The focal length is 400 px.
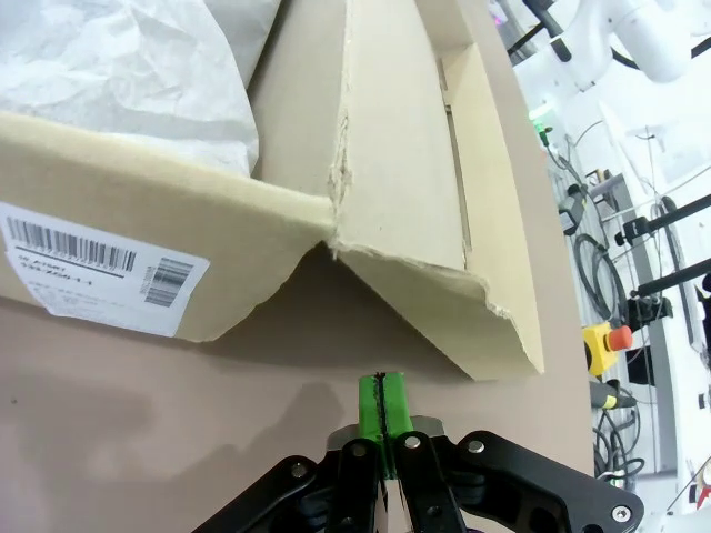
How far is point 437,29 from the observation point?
0.349 m

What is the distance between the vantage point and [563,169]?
77.0cm

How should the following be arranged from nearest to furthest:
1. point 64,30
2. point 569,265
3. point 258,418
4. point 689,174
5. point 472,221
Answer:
point 64,30 → point 258,418 → point 472,221 → point 569,265 → point 689,174

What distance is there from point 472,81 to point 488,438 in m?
0.350

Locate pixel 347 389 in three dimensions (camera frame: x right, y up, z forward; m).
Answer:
(-0.009, -0.051, 0.198)

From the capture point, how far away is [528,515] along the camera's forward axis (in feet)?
0.263

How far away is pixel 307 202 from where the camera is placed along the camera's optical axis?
0.066 meters

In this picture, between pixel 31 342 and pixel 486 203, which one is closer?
pixel 31 342

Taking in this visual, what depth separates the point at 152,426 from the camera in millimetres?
139

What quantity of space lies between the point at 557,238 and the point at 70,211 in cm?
42.8

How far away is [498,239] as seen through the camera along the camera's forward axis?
0.282m

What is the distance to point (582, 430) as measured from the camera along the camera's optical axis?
1.071ft

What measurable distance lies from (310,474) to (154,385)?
90mm

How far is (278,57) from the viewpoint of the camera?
0.523 ft

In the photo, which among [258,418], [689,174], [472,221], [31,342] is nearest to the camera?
[31,342]

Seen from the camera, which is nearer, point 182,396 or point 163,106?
point 163,106

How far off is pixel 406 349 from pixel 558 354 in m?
0.185

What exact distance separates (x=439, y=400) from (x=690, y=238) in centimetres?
237.8

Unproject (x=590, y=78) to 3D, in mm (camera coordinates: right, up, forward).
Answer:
(402, 373, 568)

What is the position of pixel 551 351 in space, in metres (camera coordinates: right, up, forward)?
(0.165, -0.056, 0.325)

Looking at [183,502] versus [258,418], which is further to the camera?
[258,418]

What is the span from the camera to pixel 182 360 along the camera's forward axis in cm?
15.5

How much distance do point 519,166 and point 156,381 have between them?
392mm
